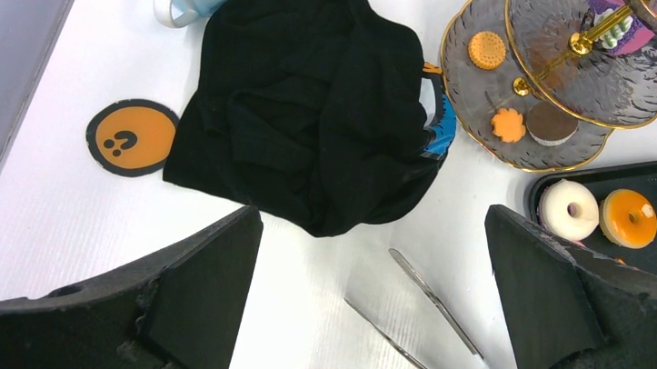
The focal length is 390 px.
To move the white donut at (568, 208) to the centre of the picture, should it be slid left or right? Left
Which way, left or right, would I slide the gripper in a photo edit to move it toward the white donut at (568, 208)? Right
